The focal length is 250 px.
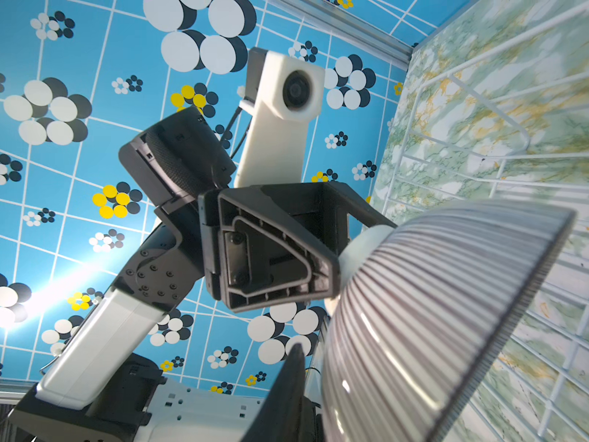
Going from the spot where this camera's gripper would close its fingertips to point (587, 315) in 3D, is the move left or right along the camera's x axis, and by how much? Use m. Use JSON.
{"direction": "right", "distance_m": 0.208}

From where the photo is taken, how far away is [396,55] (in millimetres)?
602

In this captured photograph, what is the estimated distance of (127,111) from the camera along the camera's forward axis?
0.619 m

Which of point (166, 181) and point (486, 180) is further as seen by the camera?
point (486, 180)

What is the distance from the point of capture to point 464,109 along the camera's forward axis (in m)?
0.336

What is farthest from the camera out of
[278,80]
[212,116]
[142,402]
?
[212,116]

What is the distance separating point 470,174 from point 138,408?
0.525 meters

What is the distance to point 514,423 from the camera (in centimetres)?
19.4

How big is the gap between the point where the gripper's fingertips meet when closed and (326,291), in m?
0.022

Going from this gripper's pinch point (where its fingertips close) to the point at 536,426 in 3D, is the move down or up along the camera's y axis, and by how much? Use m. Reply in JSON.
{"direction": "down", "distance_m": 0.112}

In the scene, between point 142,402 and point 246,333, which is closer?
point 142,402

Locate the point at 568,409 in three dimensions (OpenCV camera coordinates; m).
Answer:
(0.207, 0.135, 0.159)

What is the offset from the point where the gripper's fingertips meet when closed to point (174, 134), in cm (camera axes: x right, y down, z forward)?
(-10.3, -11.1, 10.9)

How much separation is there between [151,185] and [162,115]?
489 millimetres

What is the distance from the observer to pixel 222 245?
5.70 inches

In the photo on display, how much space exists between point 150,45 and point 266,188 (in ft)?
2.078

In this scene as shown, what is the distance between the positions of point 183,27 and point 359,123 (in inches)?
18.16

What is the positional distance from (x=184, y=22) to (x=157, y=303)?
0.602 metres

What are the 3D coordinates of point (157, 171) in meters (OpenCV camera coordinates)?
(-0.105, -0.037, 0.212)

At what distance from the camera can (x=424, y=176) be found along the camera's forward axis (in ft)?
1.320

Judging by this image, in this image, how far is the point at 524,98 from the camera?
242 millimetres

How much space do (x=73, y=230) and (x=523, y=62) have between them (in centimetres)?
90.6

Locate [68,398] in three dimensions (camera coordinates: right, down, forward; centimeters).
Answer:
(-24.4, 18.2, 31.9)

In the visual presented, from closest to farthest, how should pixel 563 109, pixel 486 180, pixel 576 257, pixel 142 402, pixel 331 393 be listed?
pixel 331 393 < pixel 576 257 < pixel 563 109 < pixel 486 180 < pixel 142 402

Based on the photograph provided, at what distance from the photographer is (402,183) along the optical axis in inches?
18.55

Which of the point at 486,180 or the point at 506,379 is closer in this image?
the point at 506,379

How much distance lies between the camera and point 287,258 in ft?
0.501
